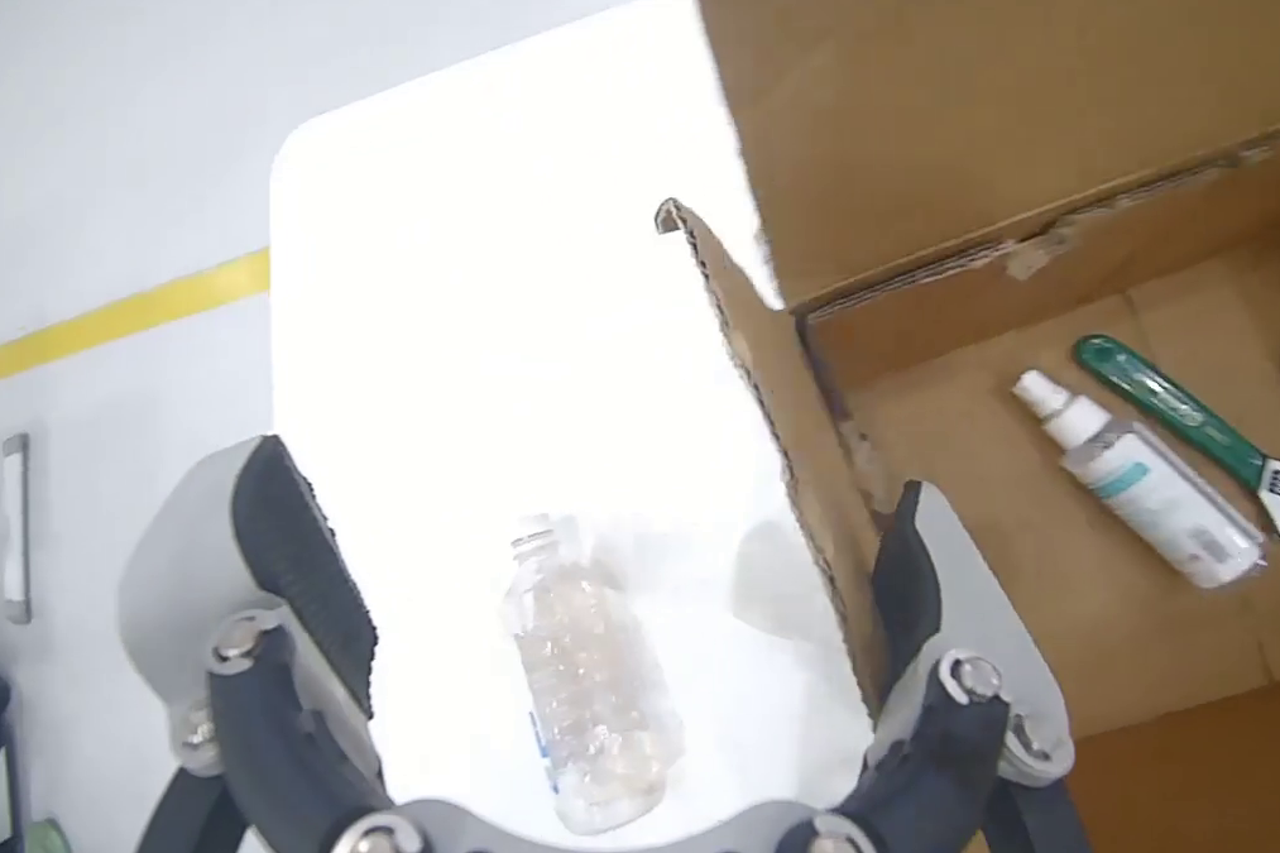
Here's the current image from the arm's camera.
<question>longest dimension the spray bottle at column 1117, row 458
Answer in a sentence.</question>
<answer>It comes to about 14.1 centimetres.</answer>
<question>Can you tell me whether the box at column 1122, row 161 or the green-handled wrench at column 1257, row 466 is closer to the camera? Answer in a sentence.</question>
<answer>The box is nearer.</answer>
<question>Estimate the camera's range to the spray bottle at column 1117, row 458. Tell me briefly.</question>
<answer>29.3 centimetres, roughly.</answer>
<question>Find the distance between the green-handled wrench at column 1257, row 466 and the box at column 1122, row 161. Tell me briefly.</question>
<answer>Roughly 22.8 centimetres in a straight line.</answer>
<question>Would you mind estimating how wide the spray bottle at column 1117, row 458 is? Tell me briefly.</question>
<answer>The spray bottle at column 1117, row 458: about 4.0 centimetres.</answer>
